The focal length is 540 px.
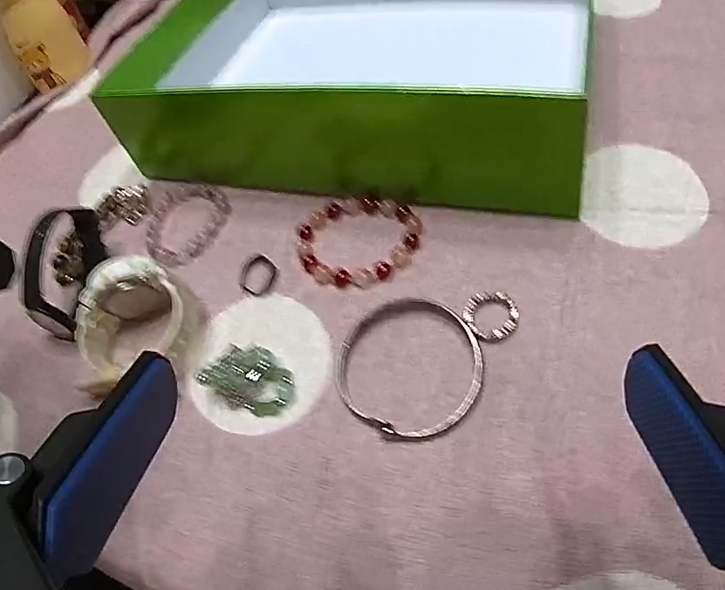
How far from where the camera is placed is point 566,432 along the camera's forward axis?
18.8cm

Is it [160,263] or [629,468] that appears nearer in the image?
[629,468]

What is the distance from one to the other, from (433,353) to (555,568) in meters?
0.101

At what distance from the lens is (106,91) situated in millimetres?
284

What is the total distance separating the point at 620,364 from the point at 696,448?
127 mm

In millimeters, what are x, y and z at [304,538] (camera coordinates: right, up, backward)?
(-24, -95, -193)

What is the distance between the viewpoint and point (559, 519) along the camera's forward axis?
17.2 centimetres

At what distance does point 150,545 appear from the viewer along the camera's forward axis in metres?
0.203

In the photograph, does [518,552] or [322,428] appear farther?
[322,428]

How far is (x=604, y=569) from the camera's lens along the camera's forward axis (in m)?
0.157

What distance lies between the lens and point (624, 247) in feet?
0.723

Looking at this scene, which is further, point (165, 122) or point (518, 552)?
point (165, 122)

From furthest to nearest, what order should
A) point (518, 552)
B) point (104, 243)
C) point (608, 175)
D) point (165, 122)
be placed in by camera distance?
point (104, 243) > point (165, 122) > point (608, 175) > point (518, 552)

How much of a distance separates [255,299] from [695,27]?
336 mm

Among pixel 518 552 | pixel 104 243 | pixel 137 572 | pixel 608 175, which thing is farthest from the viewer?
pixel 104 243

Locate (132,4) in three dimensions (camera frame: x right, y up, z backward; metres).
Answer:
(-0.259, 0.301, -0.483)

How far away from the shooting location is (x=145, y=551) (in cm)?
20.2

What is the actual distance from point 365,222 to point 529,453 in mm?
138

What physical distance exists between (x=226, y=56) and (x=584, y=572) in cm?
40.2

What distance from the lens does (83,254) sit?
0.294 m

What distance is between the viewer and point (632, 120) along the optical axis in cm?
25.7

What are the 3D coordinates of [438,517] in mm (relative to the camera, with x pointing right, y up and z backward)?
(26, -83, -185)

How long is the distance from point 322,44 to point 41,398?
0.307 meters
